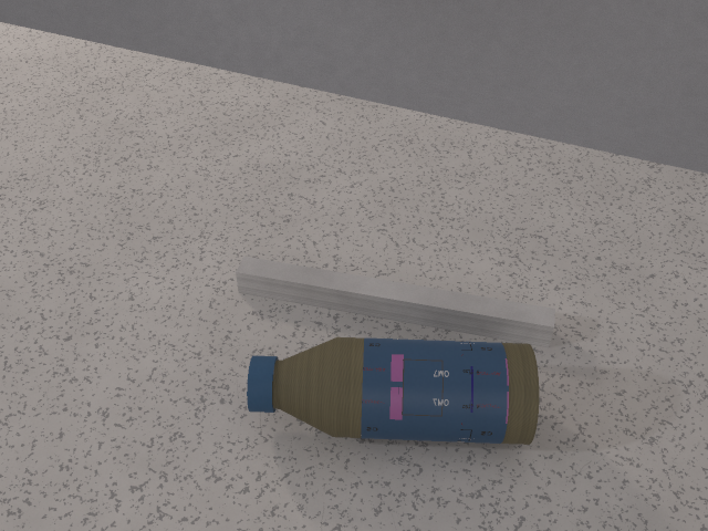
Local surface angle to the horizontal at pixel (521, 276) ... 0 degrees
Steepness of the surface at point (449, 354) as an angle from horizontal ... 6 degrees
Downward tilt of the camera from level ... 41 degrees
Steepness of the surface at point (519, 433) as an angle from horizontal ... 89 degrees
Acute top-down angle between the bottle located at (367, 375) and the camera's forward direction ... 88 degrees
